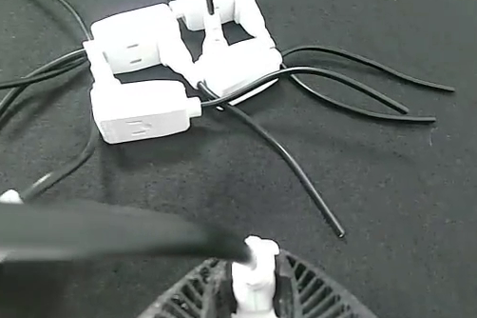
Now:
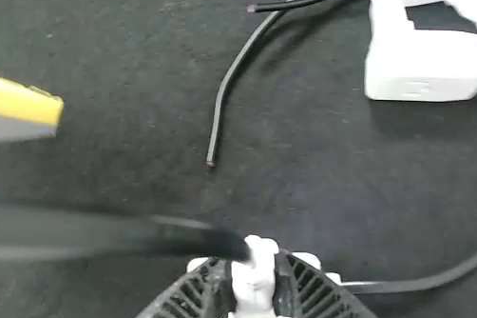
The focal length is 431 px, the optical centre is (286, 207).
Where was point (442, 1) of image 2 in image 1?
[160, 63]
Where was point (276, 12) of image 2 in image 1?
[14, 89]
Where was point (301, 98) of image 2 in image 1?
[47, 154]
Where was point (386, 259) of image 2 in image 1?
[135, 263]
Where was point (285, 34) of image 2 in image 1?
[27, 106]
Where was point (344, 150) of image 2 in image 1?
[90, 187]
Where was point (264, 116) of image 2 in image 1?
[13, 174]
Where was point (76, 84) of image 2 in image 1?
out of view
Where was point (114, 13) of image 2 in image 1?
out of view
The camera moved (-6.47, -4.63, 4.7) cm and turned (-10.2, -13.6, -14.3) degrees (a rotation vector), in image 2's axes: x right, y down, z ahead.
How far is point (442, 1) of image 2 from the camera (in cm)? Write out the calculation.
Same point in image 1: (160, 63)
Lens distortion: small
Without the rotation = (160, 63) rotated by (10.2, 13.6, 14.3) degrees = (310, -38)
Shift in x = 310 - 442 = -132 px
Pixels from centre = 310 - 286 = 24 px
Depth = (focal length * move right - pixels from centre * move ahead) / shift = (431 * (-6.47) - 24 * 4.7) / (-132) = (-2788.57 - 112.8) / (-132) = -2901.37 / (-132) = 22.0 cm
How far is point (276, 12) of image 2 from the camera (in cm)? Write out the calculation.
Same point in image 1: (14, 89)
Lens distortion: small
Without the rotation = (14, 89) rotated by (10.2, 13.6, 14.3) degrees = (169, -32)
Shift in x = 169 - 276 = -107 px
Pixels from centre = 169 - 286 = -117 px
Depth = (focal length * move right - pixels from centre * move ahead) / shift = (431 * (-6.47) - (-117) * 4.7) / (-107) = (-2788.57 - (-549.9)) / (-107) = -2238.67 / (-107) = 20.9 cm
